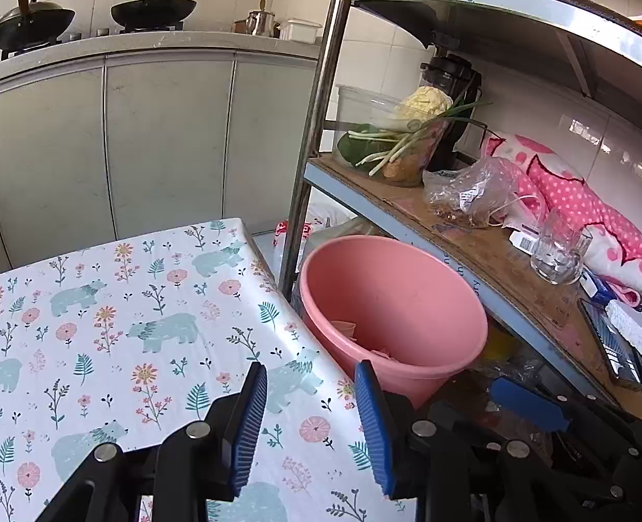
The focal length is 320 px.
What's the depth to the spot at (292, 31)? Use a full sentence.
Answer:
From where the picture was taken, the spot at (292, 31) is about 83.4 cm away.
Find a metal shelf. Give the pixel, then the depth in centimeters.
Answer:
(486, 255), 40.0 cm
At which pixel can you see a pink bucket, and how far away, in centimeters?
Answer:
(393, 312), 47.7 cm
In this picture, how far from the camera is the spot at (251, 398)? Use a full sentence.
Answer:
The spot at (251, 398) lies at roughly 9.2 cm from the camera.
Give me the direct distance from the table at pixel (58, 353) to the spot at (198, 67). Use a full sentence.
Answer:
The 3D distance between the table at pixel (58, 353) and the spot at (198, 67) comes to 86.8 cm.
